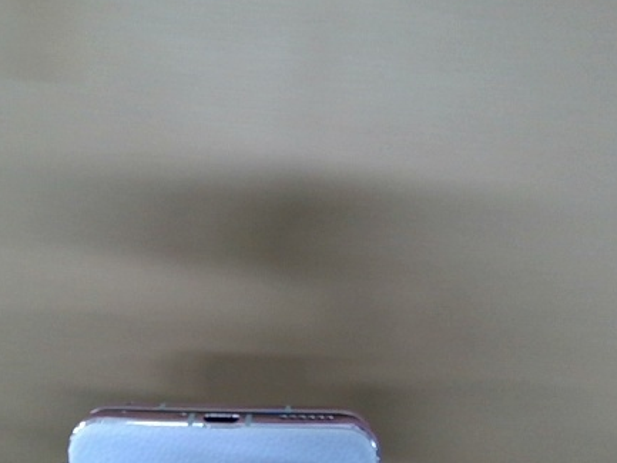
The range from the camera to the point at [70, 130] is 193mm.
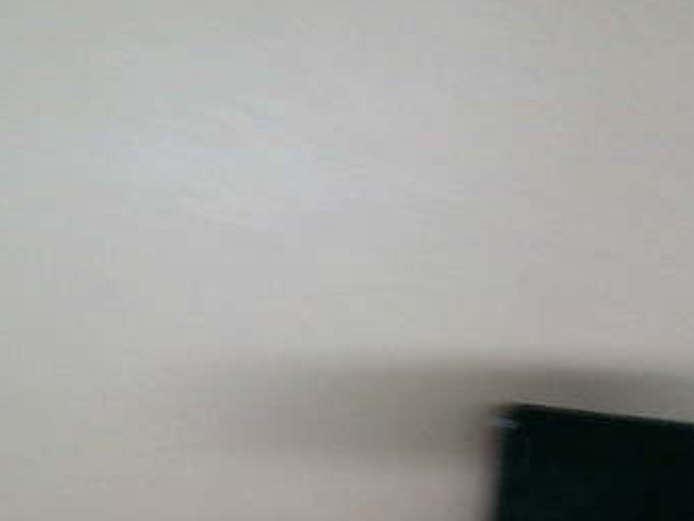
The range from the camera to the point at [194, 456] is 258mm.
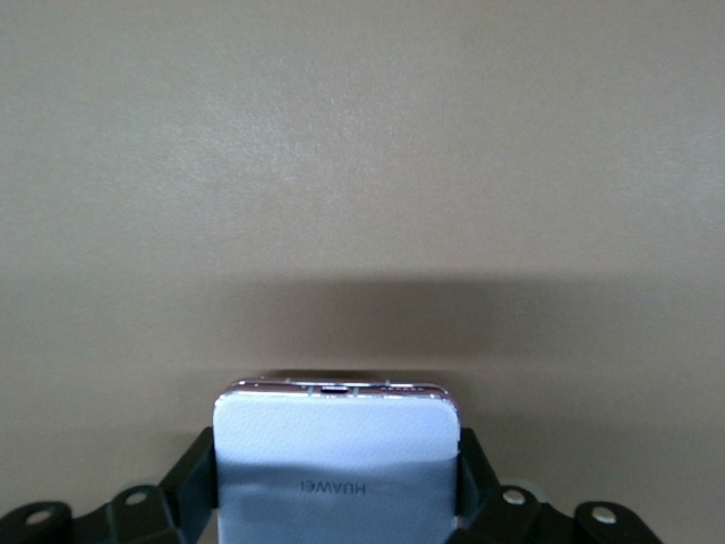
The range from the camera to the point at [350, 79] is 154mm.
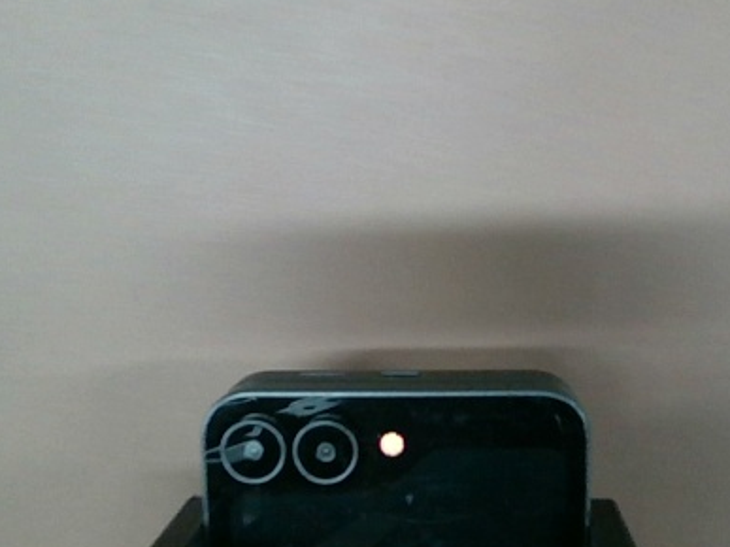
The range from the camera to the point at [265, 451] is 138mm.
